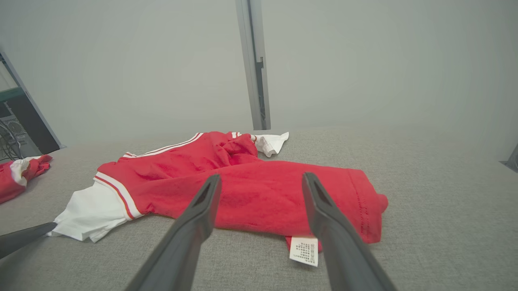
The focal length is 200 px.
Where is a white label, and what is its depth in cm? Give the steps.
Location: (304, 251)
Edges: (289, 251), (318, 252)
Span in the image = sqrt((318 - 289)**2 + (252 - 251)**2) = 29 px
Physical span ~ 2.6 cm
Depth = focal length * physical span / span in the image = 200 * 2.6 / 29 = 17.9 cm
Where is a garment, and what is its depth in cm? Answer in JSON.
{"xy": [250, 181], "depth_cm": 24.0}
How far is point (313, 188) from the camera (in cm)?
9.1
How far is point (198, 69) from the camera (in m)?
0.69
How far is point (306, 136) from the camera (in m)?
0.41
